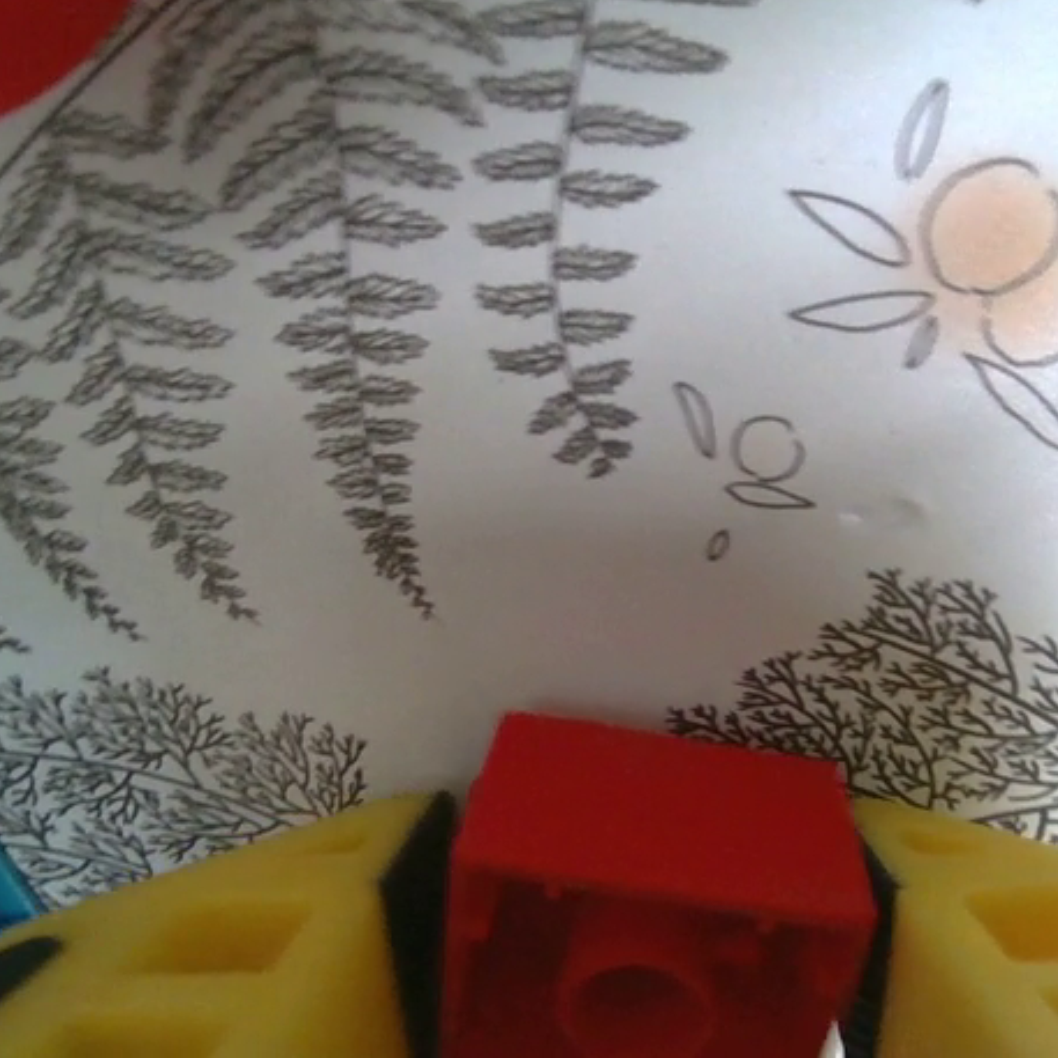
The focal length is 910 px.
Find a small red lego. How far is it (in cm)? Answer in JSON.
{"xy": [649, 876], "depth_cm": 7.0}
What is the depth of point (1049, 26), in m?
0.064
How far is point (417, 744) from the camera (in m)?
0.091
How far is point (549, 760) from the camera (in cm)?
8.1
